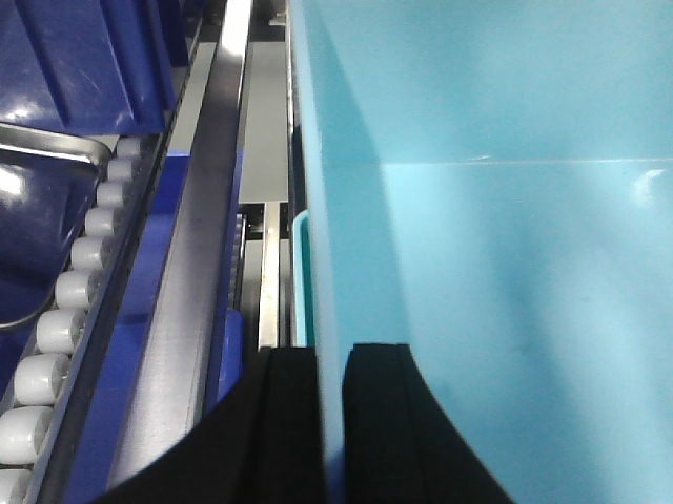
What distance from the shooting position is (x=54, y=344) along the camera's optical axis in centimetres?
35.7

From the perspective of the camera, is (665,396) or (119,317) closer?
(665,396)

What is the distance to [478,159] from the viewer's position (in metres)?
0.240

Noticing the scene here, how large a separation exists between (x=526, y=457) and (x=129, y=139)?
1.509ft

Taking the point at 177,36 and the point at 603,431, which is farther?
the point at 177,36

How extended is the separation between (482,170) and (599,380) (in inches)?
3.92

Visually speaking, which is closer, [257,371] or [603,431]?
[257,371]

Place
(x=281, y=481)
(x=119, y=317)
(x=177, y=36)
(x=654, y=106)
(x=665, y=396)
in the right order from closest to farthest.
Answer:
(x=281, y=481) < (x=665, y=396) < (x=654, y=106) < (x=119, y=317) < (x=177, y=36)

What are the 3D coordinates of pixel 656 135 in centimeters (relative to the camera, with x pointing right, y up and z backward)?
(14.9, 4.1, -23.4)

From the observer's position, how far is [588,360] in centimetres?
20.5

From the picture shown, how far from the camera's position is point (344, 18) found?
0.203 metres

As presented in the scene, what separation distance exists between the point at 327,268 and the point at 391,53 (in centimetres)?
12.3

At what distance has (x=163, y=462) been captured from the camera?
0.241ft

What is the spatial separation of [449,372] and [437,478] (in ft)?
0.464

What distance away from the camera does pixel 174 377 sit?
28.7 cm

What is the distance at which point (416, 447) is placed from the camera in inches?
3.11

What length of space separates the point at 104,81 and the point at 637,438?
1.523ft

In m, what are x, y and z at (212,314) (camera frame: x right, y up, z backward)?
(-0.069, -0.054, -0.324)

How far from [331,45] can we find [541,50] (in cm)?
8.5

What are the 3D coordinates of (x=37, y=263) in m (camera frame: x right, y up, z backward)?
(-0.223, -0.027, -0.406)

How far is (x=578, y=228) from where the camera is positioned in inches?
8.83

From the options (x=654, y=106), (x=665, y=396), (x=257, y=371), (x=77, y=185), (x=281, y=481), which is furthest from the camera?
(x=77, y=185)

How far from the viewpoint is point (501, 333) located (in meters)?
0.209
